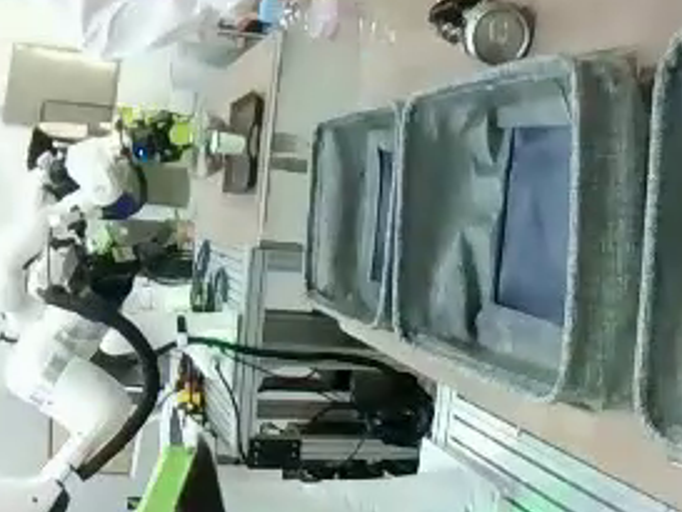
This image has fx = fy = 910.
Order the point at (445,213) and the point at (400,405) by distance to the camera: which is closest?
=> the point at (445,213)
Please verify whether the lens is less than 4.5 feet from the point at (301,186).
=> no
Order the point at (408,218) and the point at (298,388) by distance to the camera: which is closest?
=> the point at (408,218)
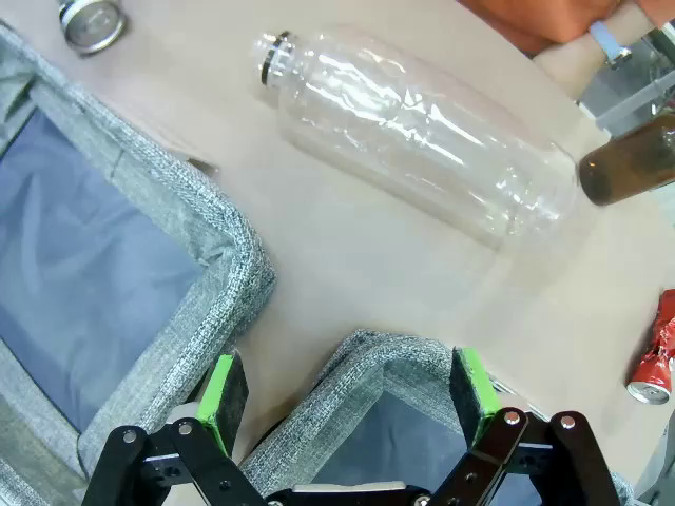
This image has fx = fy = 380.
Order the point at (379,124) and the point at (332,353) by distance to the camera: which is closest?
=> the point at (379,124)
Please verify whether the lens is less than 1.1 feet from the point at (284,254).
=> yes
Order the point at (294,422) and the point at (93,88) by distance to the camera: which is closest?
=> the point at (294,422)
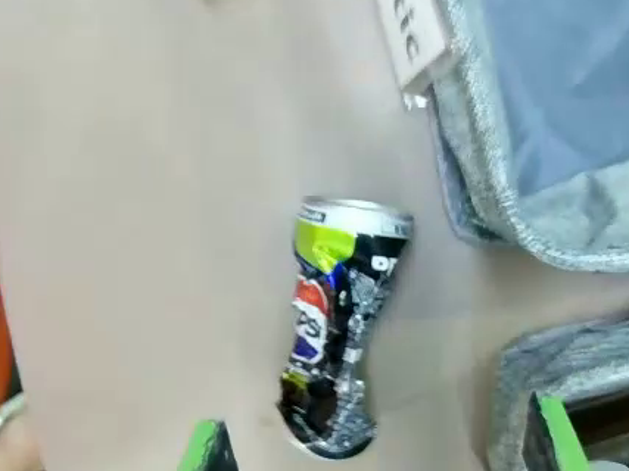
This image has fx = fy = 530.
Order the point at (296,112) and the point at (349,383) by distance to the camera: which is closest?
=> the point at (349,383)
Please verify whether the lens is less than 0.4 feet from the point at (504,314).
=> no
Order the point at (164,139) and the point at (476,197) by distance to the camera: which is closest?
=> the point at (476,197)
